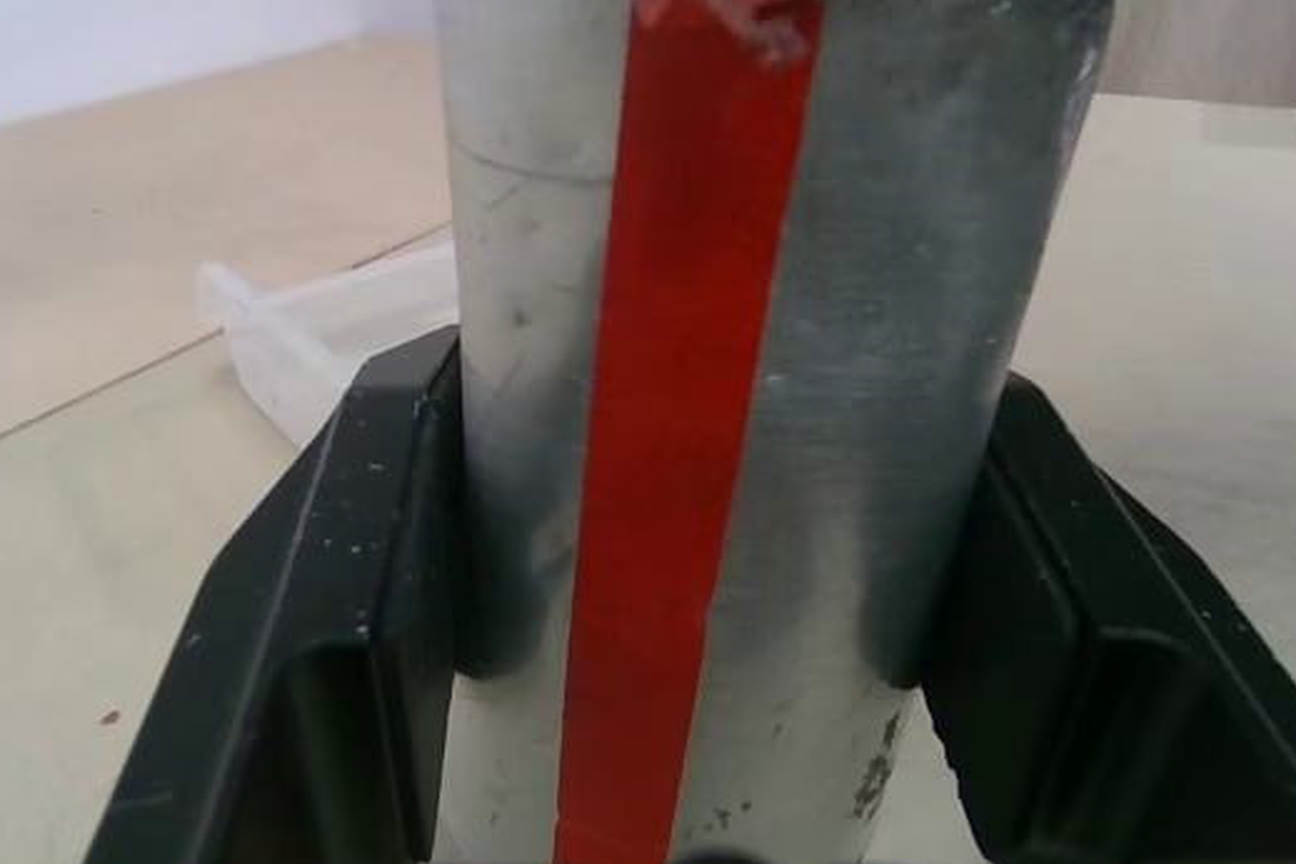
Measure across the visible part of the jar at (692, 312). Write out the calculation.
Real size ~ 3.8 cm
Edges: (460, 312), (1022, 312)
Size in pixels = 1022 - 460 = 562 px
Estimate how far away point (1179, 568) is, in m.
0.065
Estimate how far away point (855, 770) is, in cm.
8.2
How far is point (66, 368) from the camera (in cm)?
31.3
